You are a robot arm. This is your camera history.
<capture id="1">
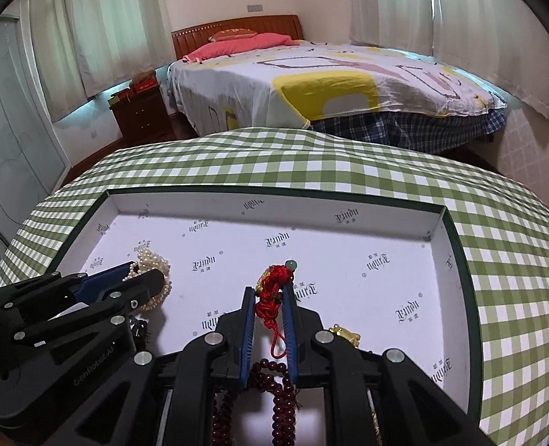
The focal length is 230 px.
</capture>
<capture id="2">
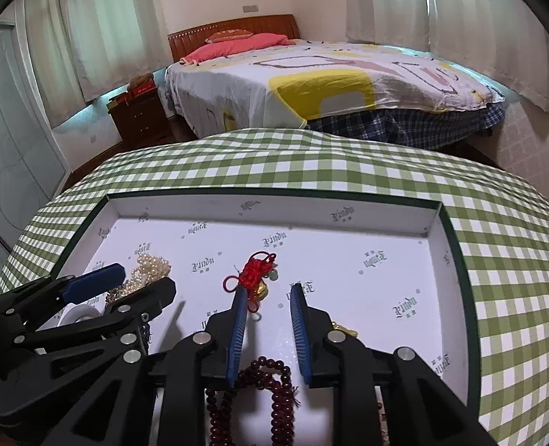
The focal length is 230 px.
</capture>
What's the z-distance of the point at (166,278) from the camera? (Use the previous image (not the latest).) 15 cm
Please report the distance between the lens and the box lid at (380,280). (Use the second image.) 14 cm
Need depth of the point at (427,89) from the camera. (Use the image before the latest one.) 47 cm
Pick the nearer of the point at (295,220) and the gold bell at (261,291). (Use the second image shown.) The gold bell at (261,291)
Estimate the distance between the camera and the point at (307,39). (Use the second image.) 184 cm
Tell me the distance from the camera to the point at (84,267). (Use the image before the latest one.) 18 cm
